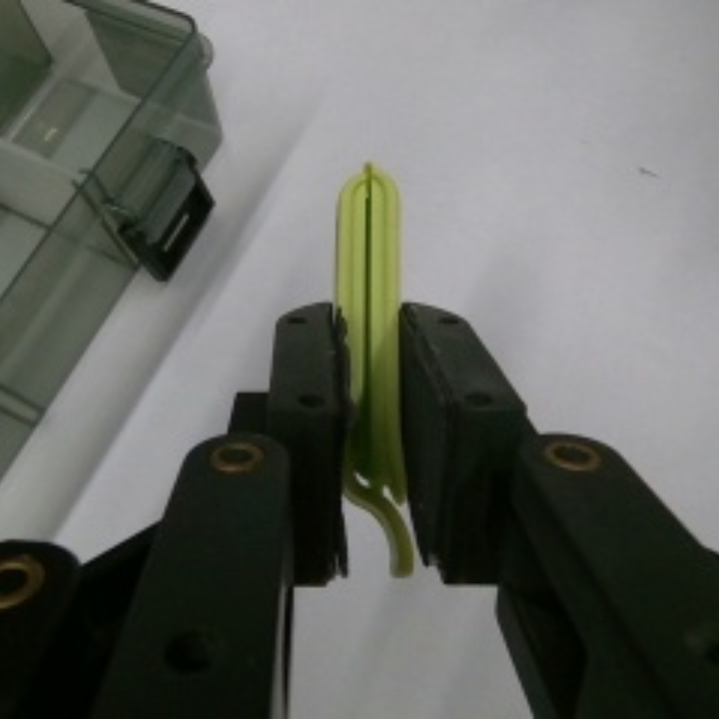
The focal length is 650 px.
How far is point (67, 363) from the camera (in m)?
0.167
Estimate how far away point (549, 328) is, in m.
0.167
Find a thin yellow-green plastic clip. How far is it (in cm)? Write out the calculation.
Position in the image: (372, 483)
Edges: (365, 169), (377, 519)
Span in pixels = sqrt((377 - 365)^2 + (519 - 169)^2) = 350 px
True span ≈ 5.2 cm
Depth = focal length * true span / span in pixels = 650 * 5.2 / 350 = 9.7 cm
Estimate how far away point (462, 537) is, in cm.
8.1
